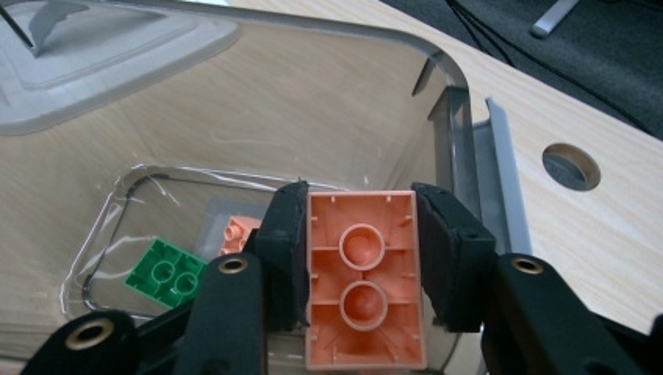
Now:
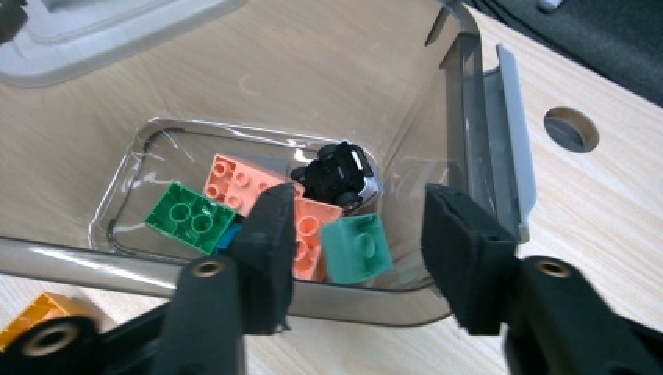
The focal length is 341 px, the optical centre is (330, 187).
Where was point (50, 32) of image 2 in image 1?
[37, 77]
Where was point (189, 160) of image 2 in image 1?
[176, 207]
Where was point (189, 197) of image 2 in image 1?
[174, 254]
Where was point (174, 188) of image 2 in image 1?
[157, 244]
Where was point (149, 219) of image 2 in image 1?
[129, 280]
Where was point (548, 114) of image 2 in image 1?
[546, 150]
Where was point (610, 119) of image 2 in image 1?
[611, 155]
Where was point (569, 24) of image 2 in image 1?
[563, 48]
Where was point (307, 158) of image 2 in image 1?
hidden
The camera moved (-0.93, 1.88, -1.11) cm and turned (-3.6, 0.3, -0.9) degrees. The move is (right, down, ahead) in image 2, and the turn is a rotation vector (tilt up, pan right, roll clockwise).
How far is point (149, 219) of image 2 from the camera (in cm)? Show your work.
Match in image 1: (129, 280)
Lens distortion: small
With the camera's turn undone = (129, 280) rotated by (3.6, -0.3, 0.9) degrees = (128, 254)
Shift in y = 254 − 219 = 35 px
Pixels from centre = 254 − 187 = 67 px
Depth = (focal length × move down − pixels from centre × move ahead) / shift = (341 × 1.88 − 67 × (-1.11)) / 35 = (641.08 − (-74.37)) / 35 = 715.45 / 35 = 20.4 cm
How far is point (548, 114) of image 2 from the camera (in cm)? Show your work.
Match in image 1: (546, 150)
Lens distortion: small
With the camera's turn undone = (546, 150) rotated by (3.6, -0.3, 0.9) degrees = (546, 132)
Shift in y = 132 − 114 = 18 px
Pixels from centre = 132 − 187 = -55 px
Depth = (focal length × move down − pixels from centre × move ahead) / shift = (341 × 1.88 − (-55) × (-1.11)) / 18 = (641.08 − 61.05) / 18 = 580.03 / 18 = 32.2 cm
